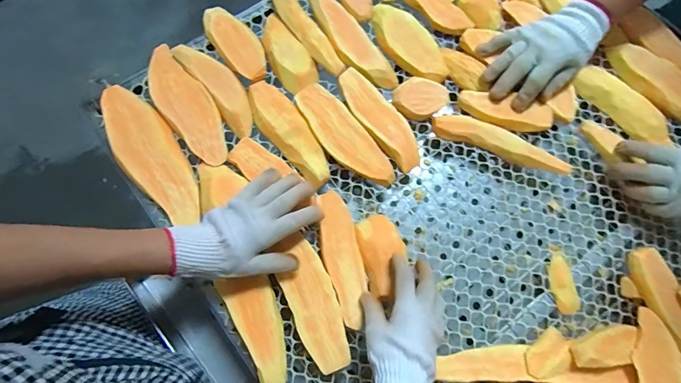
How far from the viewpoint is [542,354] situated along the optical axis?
18.15 inches

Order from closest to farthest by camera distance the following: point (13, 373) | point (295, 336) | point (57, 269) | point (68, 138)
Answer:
point (13, 373)
point (57, 269)
point (295, 336)
point (68, 138)

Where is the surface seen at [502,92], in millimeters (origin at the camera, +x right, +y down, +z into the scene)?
(236, -145, 557)

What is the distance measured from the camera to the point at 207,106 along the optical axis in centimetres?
53.7

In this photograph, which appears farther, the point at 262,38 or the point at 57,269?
the point at 262,38

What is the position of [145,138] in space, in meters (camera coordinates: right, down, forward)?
(-0.260, -0.071, 0.511)

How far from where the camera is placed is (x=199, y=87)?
542 mm

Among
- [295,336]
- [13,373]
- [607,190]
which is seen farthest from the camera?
[607,190]

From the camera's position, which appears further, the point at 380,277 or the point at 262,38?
the point at 262,38

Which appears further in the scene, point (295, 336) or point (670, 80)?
point (670, 80)

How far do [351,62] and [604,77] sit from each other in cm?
37.7

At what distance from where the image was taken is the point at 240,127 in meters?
0.540

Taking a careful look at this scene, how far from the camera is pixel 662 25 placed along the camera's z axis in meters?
0.587

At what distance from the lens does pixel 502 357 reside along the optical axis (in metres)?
0.468

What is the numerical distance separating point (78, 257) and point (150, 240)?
6.4 cm

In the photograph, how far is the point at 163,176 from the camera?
50.1 centimetres

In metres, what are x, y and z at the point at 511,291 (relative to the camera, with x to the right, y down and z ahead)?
(0.225, 0.132, 0.504)

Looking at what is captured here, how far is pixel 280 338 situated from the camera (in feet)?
1.513

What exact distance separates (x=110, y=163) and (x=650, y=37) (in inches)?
61.12

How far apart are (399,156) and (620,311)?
0.353m

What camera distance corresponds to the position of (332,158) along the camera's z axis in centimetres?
54.3

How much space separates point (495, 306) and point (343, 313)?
19.9cm

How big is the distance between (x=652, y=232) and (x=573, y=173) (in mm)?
126
